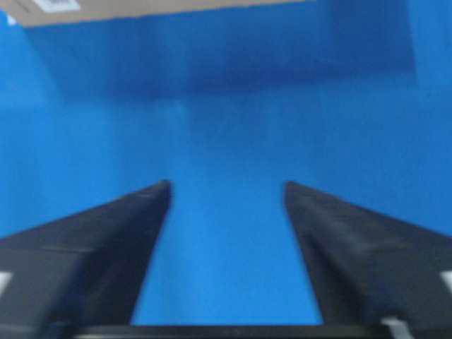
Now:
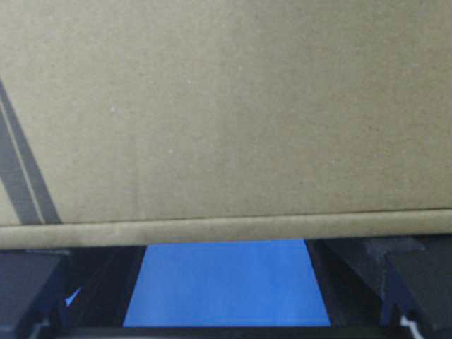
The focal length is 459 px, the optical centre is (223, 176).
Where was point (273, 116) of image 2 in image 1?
out of view
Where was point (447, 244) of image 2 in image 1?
on the gripper
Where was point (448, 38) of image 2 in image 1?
out of view
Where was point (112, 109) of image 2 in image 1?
out of view
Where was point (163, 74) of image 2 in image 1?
out of view
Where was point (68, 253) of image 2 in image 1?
on the gripper
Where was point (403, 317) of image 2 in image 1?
on the gripper
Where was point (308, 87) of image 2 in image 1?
out of view
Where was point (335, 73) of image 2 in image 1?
out of view
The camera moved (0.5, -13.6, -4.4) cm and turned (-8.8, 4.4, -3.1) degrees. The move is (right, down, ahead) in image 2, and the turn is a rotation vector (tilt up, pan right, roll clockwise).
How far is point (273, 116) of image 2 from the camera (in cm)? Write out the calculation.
Match in image 1: out of view, so can't triangulate
Depth by eye ≈ 7.5 cm
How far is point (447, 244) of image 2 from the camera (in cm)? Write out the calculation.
Match in image 1: it moves with the camera, so can't triangulate
Depth by eye ≈ 8.7 cm
